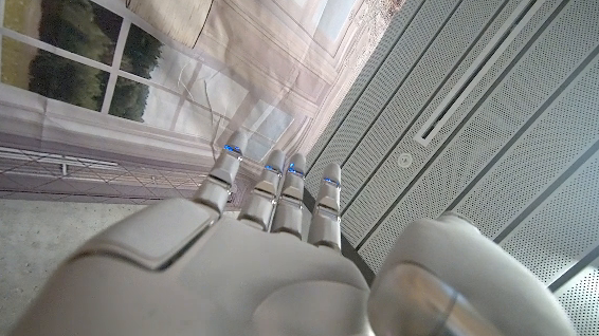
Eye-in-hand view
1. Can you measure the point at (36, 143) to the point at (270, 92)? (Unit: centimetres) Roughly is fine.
44
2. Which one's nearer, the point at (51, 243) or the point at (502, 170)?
point at (51, 243)
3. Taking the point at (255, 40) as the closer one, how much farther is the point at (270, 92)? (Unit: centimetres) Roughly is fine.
8
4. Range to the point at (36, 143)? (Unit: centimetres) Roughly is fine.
42
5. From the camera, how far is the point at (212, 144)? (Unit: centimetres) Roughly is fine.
62
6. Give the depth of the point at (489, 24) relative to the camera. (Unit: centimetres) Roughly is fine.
116
